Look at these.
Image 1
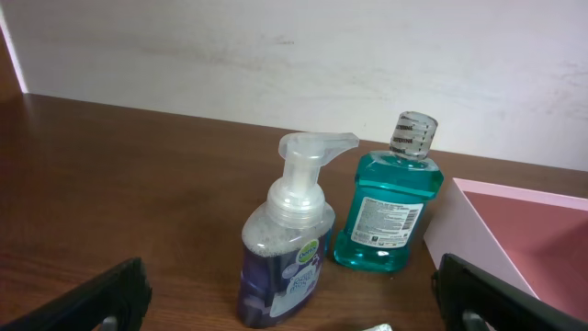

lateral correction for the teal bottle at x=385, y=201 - Right
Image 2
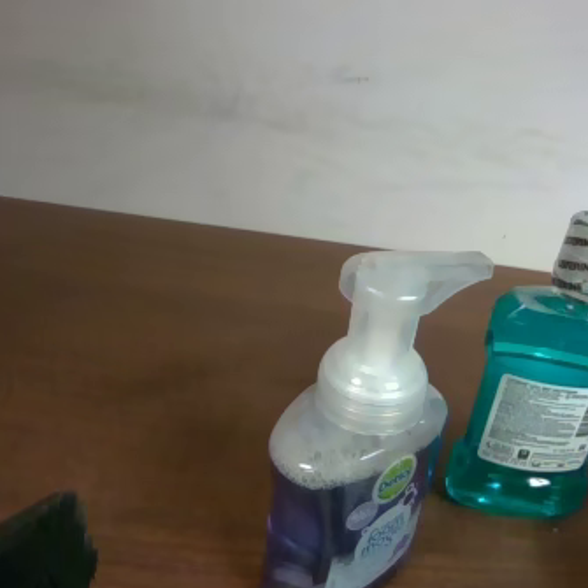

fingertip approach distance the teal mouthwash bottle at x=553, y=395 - 15.8 cm
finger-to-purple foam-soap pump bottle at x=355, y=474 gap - 11.2 cm
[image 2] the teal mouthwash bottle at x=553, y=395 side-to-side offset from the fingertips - 8.9 cm to the right
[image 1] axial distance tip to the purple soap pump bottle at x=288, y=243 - 9.1 cm
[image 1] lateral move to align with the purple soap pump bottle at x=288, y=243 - 0.3 cm to the left
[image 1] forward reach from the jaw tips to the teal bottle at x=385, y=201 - 15.8 cm
